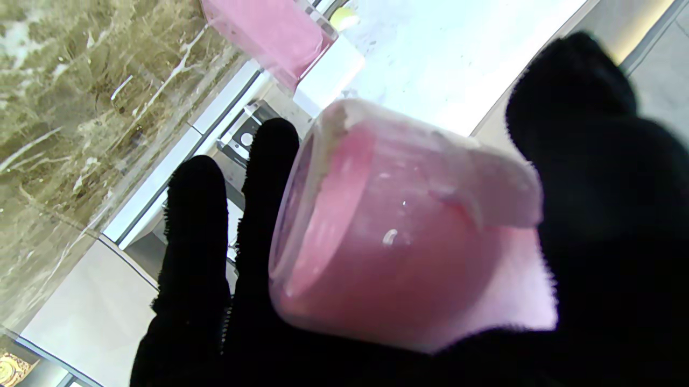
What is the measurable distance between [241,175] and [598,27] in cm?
64.4

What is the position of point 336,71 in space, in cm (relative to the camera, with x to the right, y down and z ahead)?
(0.2, -10.3, 25.0)

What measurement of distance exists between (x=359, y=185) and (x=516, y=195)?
0.044 meters

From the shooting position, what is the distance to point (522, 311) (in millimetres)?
82

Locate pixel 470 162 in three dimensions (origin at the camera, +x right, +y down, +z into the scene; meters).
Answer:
(0.038, -0.008, 0.083)

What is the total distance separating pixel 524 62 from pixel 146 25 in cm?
53.2

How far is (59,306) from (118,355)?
125 millimetres

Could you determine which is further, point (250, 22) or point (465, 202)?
point (250, 22)

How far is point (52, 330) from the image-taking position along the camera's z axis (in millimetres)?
479

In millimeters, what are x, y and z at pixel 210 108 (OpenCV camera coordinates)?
(-197, -133, 468)

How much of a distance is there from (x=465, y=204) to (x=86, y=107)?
0.267m

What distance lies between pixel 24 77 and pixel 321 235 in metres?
0.194

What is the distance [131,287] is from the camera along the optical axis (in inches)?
19.23

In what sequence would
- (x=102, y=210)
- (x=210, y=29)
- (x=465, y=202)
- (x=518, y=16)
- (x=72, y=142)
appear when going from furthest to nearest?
(x=518, y=16) → (x=102, y=210) → (x=210, y=29) → (x=72, y=142) → (x=465, y=202)

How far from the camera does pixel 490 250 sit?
80 millimetres

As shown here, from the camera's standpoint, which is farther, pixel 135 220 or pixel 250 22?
pixel 135 220

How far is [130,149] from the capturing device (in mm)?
335

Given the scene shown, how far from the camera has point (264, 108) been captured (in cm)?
48.1

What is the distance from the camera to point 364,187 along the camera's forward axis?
0.073m

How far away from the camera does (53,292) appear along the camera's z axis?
46.7 cm

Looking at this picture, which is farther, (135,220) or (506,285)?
(135,220)

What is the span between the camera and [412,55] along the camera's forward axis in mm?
474

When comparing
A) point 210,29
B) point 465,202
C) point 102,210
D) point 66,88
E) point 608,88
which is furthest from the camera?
point 102,210
